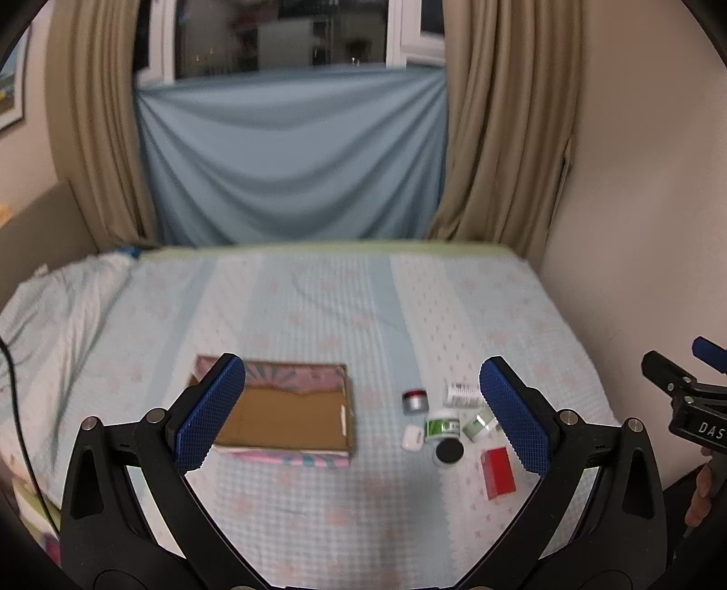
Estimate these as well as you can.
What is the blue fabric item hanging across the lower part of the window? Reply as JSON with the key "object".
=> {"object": "curtain"}
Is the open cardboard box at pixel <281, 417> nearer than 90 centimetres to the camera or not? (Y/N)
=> Y.
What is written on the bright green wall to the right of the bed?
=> The wall to the right of the bed is not bright green but a plain pale beige, and no writing is visible on it.
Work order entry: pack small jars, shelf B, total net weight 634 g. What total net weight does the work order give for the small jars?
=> The work order gives a total net weight of 634 g.
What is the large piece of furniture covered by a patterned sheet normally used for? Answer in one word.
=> Sleeping
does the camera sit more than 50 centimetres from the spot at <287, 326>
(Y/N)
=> Y.
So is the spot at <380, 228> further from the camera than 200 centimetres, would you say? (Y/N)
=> N.
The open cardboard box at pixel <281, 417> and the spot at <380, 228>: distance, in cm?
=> Around 84.1 centimetres, point to point.
